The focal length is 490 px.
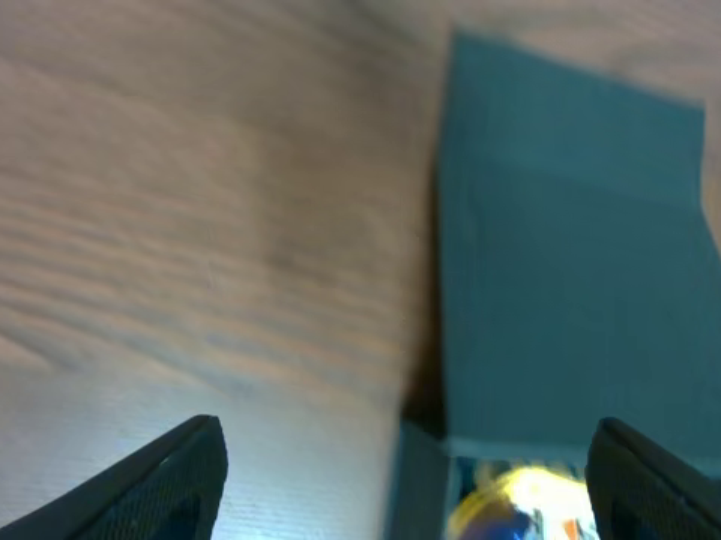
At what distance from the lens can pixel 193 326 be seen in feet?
0.85

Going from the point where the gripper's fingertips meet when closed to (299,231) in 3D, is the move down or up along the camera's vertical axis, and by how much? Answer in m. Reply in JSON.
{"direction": "up", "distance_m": 0.055}

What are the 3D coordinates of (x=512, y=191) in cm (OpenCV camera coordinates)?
(9.1, -4.7, 28.5)

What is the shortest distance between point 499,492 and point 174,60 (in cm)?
27.6

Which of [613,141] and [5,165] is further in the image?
[613,141]

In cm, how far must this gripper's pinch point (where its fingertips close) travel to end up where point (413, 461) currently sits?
16.5

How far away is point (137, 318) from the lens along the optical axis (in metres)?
0.26

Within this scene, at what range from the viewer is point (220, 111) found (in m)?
0.27

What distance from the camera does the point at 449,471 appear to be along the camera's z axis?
0.20 m

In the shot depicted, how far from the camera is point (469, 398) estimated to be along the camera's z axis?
0.21 meters

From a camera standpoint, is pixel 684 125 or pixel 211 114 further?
pixel 684 125

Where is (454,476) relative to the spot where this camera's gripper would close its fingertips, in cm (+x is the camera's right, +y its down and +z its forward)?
(3.1, 5.0, 10.1)

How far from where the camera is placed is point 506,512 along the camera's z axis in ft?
0.73

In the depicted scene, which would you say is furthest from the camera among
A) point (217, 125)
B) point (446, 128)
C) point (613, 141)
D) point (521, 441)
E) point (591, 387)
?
point (613, 141)

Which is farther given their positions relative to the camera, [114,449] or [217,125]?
[217,125]

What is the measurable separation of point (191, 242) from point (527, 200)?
0.19 m

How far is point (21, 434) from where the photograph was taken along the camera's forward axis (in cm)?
24.2

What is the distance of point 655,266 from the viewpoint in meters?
0.28

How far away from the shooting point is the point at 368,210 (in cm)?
28.2

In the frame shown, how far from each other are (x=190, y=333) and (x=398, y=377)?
114 millimetres

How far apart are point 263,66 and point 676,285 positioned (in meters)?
0.27

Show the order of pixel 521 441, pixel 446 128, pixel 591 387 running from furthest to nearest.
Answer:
pixel 446 128, pixel 591 387, pixel 521 441

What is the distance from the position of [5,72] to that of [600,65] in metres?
0.35

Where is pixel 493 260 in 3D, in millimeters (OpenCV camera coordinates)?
(70, -5, 251)

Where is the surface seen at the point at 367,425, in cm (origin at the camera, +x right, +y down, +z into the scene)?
(0.4, 8.6, 27.1)

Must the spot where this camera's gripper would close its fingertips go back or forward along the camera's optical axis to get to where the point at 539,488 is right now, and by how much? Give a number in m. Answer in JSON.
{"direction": "forward", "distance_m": 0.132}

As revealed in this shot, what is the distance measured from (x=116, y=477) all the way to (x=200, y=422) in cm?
2.1
